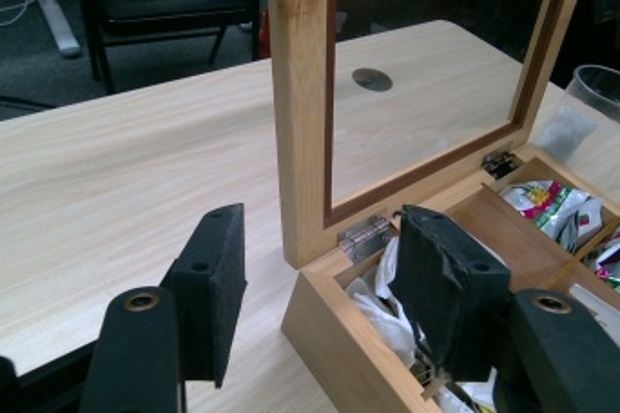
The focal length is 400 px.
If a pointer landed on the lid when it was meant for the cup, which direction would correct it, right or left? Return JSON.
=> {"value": "right"}
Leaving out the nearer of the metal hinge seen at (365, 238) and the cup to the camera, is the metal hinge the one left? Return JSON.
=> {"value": "no"}
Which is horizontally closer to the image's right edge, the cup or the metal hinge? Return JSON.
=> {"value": "the cup"}
